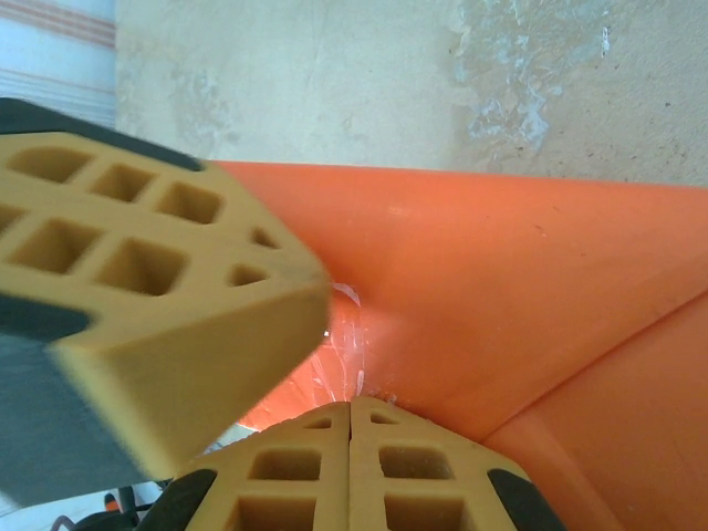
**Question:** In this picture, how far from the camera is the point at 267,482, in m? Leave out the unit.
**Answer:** 0.061

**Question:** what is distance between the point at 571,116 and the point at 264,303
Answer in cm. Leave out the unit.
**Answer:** 19.1

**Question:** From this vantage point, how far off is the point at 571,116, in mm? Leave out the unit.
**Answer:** 200

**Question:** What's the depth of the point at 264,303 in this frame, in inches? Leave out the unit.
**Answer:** 2.6

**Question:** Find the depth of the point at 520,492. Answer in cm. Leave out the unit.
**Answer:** 5.8

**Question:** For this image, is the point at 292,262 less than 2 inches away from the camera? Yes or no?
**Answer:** no

